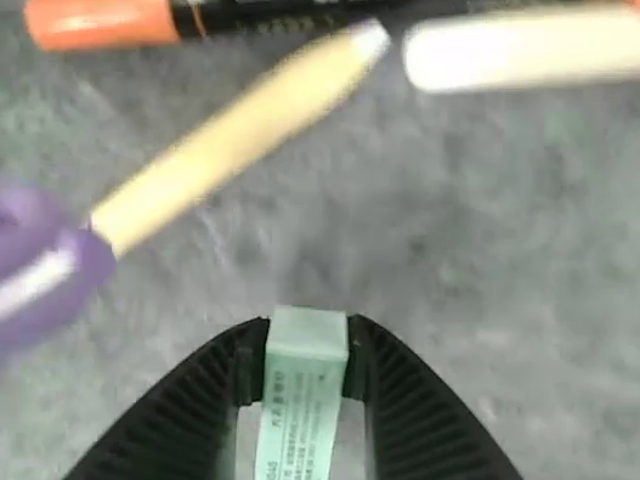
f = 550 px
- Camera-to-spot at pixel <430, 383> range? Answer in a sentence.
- From the viewpoint of this photo, the spot at pixel <430, 383> is 10.6 cm away.
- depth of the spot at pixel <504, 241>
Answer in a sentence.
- Measured from the camera, the spot at pixel <504, 241> is 13.0 cm away.
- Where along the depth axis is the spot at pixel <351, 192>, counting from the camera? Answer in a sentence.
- The estimated depth of the spot at pixel <351, 192> from the camera is 12.7 cm.
